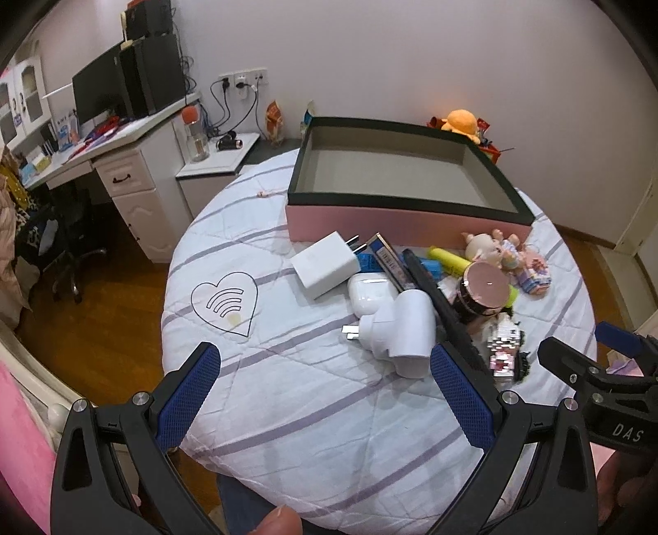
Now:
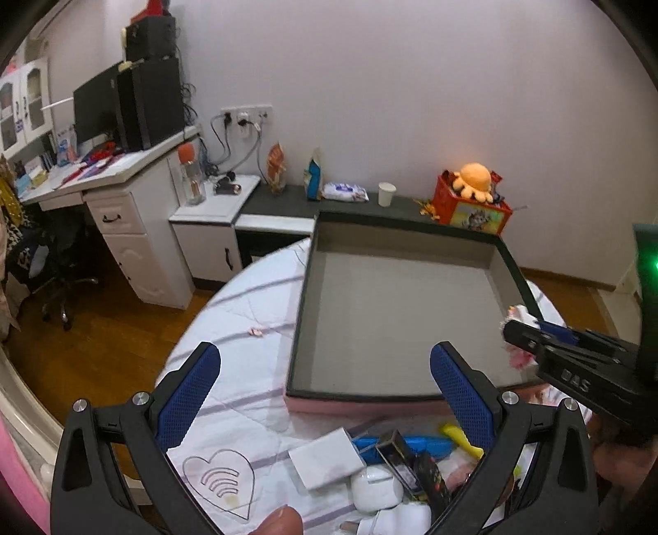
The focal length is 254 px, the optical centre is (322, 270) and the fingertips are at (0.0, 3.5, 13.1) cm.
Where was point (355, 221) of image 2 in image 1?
[346, 124]
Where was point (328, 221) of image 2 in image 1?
[320, 125]
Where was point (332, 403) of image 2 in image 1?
[329, 209]
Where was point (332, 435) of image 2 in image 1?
[327, 237]
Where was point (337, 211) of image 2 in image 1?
[325, 117]
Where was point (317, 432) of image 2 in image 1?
[315, 242]
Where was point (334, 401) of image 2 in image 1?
[331, 206]
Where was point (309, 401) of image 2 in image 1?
[308, 210]
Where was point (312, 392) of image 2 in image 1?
[308, 196]
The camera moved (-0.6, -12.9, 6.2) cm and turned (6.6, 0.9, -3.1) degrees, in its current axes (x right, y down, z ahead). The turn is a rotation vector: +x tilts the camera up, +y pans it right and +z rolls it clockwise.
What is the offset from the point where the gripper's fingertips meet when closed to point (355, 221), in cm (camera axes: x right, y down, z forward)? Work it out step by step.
In image 1: (346, 124)
Lens distortion: too large to triangulate
Estimated depth ≈ 33.0 cm
Right of the camera = (x − centre x) × depth ÷ focal length = (355 − 322) × 33.0 ÷ 254 = 4.3 cm
Down from the camera = (y − centre y) × depth ÷ focal length = (221 − 270) × 33.0 ÷ 254 = -6.4 cm
Offset = (right, down, depth) − fingertips = (4.3, -6.4, 33.0) − (0.0, 3.5, 13.1) = (4.3, -9.9, 19.9) cm
Would closing now pinch that exact spot? no
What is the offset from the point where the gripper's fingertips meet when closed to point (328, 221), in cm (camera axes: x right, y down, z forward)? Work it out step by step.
In image 1: (320, 125)
Lens distortion: too large to triangulate
Estimated depth ≈ 33.1 cm
Right of the camera = (x − centre x) × depth ÷ focal length = (328 − 322) × 33.1 ÷ 254 = 0.8 cm
Down from the camera = (y − centre y) × depth ÷ focal length = (221 − 270) × 33.1 ÷ 254 = -6.4 cm
Offset = (right, down, depth) − fingertips = (0.8, -6.4, 33.1) − (0.0, 3.5, 13.1) = (0.8, -9.9, 20.0) cm
Would closing now pinch that exact spot? no
